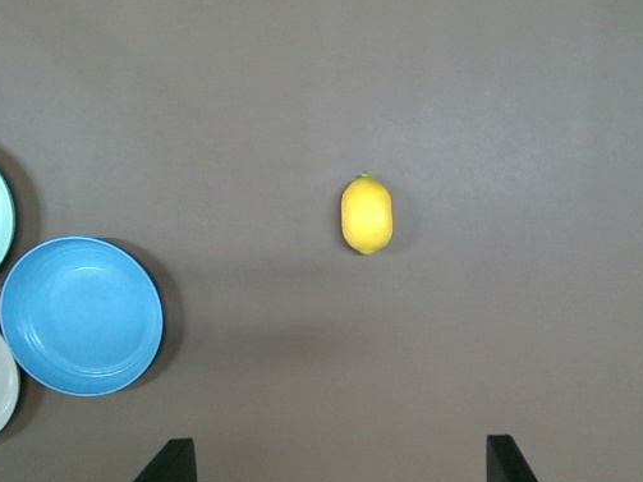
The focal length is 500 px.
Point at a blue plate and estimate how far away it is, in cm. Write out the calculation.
Location: (81, 306)
Opposite edges: (0, 316), (162, 316)
Apparent size = 162 − 0 = 162 px
Actual size ≈ 19.5 cm
Distance = focal length × actual size ÷ apparent size = 500 × 19.5 ÷ 162 = 60.2 cm
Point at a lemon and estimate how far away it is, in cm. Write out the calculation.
Location: (364, 200)
Opposite edges: (366, 174), (366, 253)
Apparent size = 253 − 174 = 79 px
Actual size ≈ 8.9 cm
Distance = focal length × actual size ÷ apparent size = 500 × 8.9 ÷ 79 = 56.3 cm
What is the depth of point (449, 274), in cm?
60.8
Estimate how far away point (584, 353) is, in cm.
62.0
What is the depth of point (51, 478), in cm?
64.6
